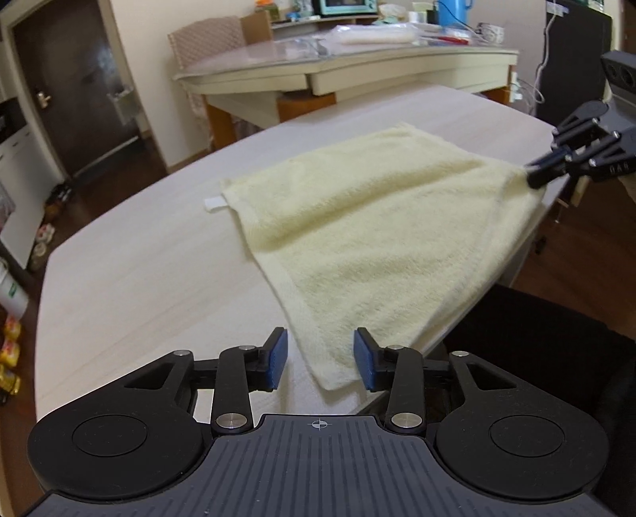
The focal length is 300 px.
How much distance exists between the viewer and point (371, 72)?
463 mm

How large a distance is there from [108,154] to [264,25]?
7.416ft

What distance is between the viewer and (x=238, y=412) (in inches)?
2.48

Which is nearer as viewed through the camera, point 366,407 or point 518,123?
point 366,407

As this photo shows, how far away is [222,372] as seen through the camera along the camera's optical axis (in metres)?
0.08

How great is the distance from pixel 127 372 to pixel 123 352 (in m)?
0.02

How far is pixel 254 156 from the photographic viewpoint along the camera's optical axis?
1.214 feet

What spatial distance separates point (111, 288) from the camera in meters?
0.24

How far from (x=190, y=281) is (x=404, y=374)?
7.77 inches

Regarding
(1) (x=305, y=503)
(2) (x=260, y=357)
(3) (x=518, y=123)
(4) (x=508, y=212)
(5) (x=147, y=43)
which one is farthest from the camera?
(5) (x=147, y=43)

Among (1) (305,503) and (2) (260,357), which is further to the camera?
(2) (260,357)

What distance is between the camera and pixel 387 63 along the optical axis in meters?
0.47

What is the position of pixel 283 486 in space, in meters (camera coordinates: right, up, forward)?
(-0.006, -0.040, 0.041)

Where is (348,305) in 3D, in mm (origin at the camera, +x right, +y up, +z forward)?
(20, -29, 194)

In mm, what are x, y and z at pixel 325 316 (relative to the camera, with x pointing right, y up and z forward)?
(5, -36, 191)

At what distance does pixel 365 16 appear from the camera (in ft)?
4.62

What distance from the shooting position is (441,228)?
232 millimetres

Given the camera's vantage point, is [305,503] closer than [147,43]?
Yes

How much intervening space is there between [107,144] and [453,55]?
3.19 meters

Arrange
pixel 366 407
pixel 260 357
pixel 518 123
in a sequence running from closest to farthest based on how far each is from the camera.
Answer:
pixel 260 357
pixel 366 407
pixel 518 123

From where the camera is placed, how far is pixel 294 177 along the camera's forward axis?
313mm

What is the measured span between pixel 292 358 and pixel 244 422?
12.0cm

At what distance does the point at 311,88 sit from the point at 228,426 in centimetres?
51.1
